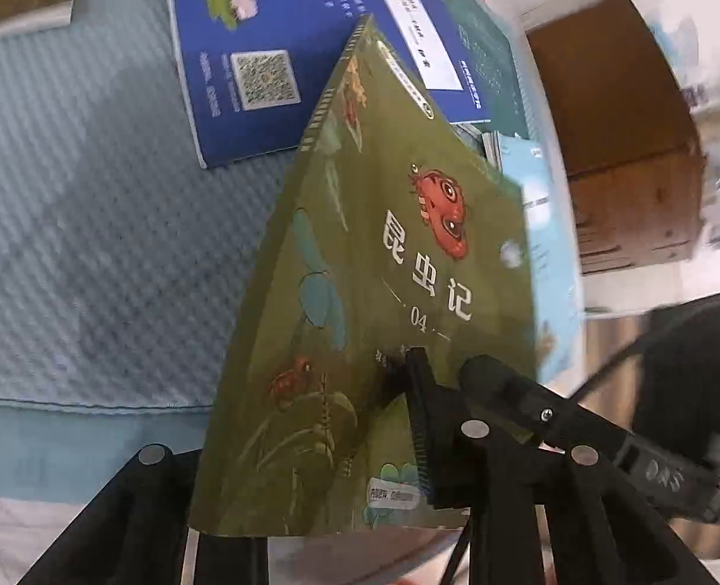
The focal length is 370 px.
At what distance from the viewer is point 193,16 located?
10.5cm

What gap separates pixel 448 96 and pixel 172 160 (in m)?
0.173

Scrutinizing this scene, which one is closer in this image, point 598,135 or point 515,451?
point 515,451

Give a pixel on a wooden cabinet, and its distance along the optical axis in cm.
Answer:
(607, 120), 44.1 cm

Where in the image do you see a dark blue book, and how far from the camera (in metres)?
(276, 49), 0.130 metres

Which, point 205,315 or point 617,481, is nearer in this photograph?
point 617,481

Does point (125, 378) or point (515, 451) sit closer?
point (515, 451)

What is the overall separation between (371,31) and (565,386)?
36.8cm

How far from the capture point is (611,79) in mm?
425

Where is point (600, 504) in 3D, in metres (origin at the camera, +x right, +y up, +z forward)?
(0.049, -0.045, 0.053)

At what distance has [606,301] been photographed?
144.6 cm

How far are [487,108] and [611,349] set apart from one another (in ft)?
5.607

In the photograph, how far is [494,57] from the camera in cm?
29.6

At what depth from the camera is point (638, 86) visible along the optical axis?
38.6 cm

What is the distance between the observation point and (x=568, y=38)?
47.9 centimetres

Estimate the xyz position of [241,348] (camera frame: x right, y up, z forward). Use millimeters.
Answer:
(-23, -11, 68)

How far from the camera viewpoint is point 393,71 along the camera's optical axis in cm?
15.4

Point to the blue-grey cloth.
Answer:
(45,203)

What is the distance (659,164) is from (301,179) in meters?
0.599

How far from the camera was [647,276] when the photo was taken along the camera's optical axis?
130.0 cm
